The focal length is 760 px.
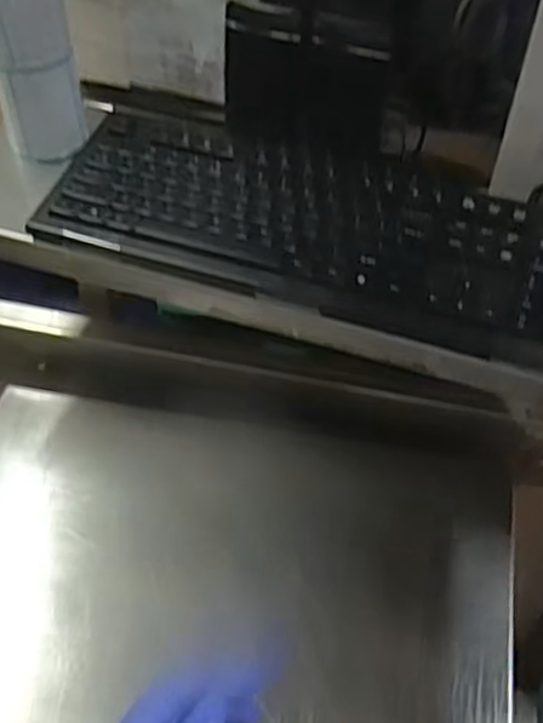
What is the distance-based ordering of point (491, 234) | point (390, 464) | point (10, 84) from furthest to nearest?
point (390, 464), point (10, 84), point (491, 234)

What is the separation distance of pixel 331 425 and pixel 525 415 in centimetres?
18.7

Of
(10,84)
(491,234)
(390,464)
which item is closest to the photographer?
(491,234)

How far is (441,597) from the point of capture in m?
0.622

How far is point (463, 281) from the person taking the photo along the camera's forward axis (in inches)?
21.41

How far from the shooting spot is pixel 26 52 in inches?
25.03

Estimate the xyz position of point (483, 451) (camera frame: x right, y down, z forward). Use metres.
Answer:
(0.198, 0.087, 0.705)

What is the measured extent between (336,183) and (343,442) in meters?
0.245

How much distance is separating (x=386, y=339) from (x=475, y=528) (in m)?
0.231

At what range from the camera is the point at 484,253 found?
56.0cm

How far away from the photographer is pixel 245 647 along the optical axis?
23.38 inches

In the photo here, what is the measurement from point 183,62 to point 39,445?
1.182 feet

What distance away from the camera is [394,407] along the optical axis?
738 millimetres

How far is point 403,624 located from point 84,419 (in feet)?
1.175

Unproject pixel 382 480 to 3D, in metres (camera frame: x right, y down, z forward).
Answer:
(0.105, 0.115, 0.704)

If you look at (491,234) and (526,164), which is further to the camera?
(526,164)

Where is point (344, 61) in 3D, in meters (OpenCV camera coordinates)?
(0.056, -0.218, 0.615)

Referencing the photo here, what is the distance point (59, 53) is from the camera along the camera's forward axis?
654 millimetres

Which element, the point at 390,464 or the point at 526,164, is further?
the point at 390,464

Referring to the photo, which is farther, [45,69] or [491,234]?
[45,69]

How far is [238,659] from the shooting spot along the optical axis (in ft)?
1.915

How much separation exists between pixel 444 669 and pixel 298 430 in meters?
0.266

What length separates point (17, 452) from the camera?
713 millimetres
